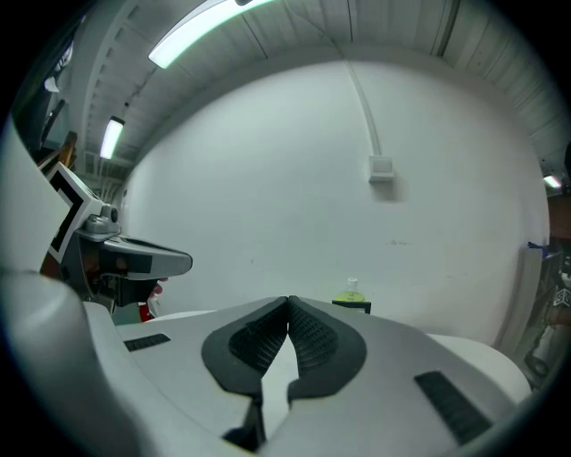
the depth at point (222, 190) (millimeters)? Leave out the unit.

667

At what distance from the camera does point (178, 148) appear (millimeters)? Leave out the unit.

877

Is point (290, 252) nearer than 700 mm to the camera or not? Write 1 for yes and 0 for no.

1

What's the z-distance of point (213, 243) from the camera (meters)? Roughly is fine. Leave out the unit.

0.67

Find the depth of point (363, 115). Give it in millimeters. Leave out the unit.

458

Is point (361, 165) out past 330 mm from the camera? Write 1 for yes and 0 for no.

1

